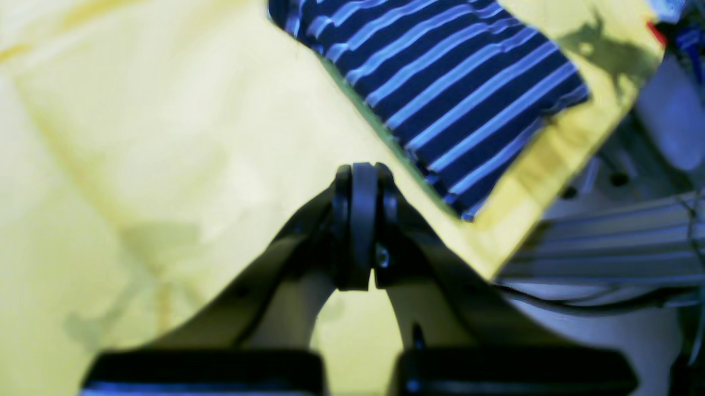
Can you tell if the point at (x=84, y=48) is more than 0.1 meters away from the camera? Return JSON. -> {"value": true}
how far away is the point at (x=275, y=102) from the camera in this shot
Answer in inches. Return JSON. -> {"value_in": 9.9}
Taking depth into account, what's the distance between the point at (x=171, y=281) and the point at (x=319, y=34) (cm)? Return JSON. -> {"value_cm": 23.1}
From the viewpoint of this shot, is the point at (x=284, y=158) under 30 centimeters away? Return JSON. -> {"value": true}
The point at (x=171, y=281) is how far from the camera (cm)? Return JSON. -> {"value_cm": 20.0}
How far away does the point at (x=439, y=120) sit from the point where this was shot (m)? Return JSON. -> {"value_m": 0.266}
